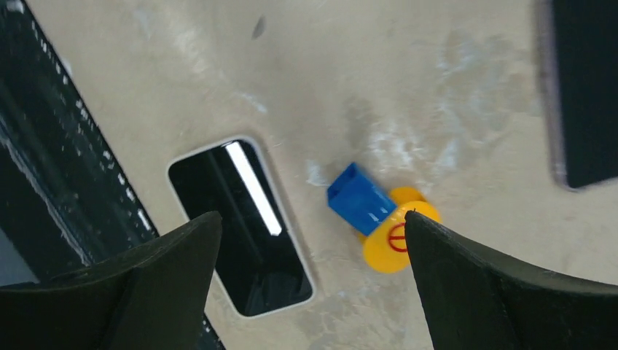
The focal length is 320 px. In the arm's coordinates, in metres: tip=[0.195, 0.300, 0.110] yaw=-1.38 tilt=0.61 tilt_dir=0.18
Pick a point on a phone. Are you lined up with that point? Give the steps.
Phone: at (578, 22)
Going straight down, the gripper lands at: (311, 186)
Offset right in the image ~ 0.175 m
Offset up in the image ~ 0.114 m
Image right, in the arm's axes = (cos(yaw), sin(yaw)) = (cos(-1.38), sin(-1.38)) = (0.190, -0.982)
Image up, in the arm's axes = (-sin(yaw), cos(yaw)) = (0.982, 0.190)
Move = offset right * image right + offset up * image up = 0.175 * (0.190, -0.982) + 0.114 * (0.982, 0.190) = (0.145, -0.150) m
New position = tip + move = (0.195, 0.300) + (0.145, -0.150) = (0.340, 0.150) m
Length of the move = sqrt(0.145**2 + (-0.150)**2) = 0.209 m
Lined up (within 0.02 m)? 0.209 >= 0.02, so no
